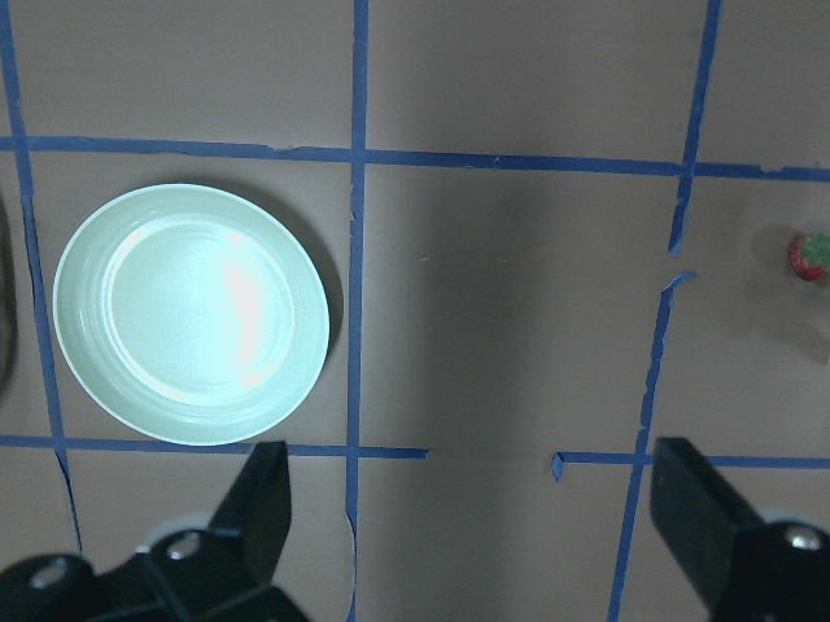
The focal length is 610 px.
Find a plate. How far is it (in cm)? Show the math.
Location: (195, 311)
Opposite edges: (53, 314), (328, 314)
Size in the image = 328 - 53 = 275 px
True size ~ 19.8 cm
Distance = focal length * true size / size in the image = 610 * 19.8 / 275 = 43.9 cm
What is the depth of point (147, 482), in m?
0.502
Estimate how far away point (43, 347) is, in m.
0.466
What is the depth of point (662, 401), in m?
0.492
